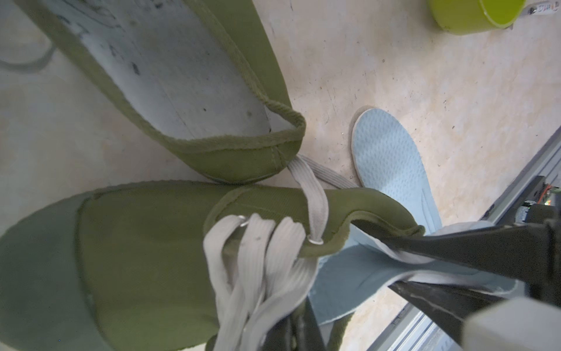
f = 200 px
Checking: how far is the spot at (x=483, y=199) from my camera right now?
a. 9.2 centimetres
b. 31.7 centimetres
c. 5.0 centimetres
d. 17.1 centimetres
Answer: b
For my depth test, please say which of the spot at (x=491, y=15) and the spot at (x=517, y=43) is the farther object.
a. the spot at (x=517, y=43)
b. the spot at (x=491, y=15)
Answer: a
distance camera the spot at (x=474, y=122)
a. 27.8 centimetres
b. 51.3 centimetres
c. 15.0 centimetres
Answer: a
